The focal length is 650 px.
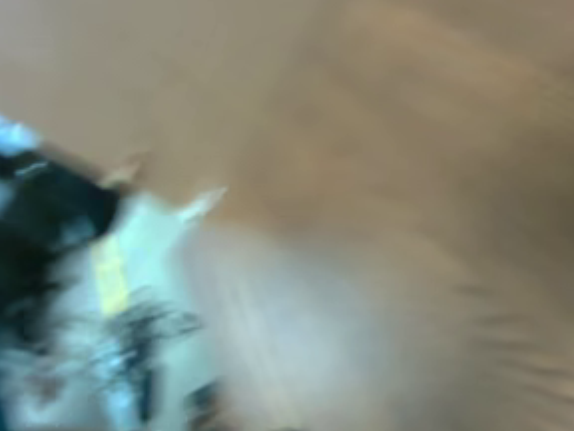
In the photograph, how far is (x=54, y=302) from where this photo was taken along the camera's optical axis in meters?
3.545

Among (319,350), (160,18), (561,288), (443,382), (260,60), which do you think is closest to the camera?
(561,288)

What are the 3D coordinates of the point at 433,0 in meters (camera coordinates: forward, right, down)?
(0.672, 0.154, -0.224)

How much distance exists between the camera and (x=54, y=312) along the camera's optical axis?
11.482 feet

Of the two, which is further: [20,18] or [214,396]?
[20,18]

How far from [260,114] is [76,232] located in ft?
10.166

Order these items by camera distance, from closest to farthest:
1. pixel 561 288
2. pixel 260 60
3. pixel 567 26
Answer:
pixel 561 288
pixel 567 26
pixel 260 60

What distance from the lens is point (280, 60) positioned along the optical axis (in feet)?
2.747

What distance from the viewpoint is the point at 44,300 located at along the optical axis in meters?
3.528

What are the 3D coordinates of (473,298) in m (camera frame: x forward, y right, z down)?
(0.463, 0.138, 0.061)

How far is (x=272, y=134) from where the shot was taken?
0.824 meters

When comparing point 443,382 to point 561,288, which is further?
point 443,382

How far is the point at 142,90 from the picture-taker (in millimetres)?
802

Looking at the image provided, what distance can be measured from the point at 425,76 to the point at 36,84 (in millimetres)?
425

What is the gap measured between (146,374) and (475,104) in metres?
2.379

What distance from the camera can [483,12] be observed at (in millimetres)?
600

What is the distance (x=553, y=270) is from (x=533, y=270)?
16 mm

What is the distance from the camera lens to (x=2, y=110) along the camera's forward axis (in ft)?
2.523

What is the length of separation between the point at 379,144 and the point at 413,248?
0.468 ft

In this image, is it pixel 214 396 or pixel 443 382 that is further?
pixel 214 396

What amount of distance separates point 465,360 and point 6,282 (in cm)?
336.7

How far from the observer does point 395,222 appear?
56.9cm

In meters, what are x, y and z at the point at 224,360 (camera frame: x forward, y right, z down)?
(0.692, -0.063, 0.152)
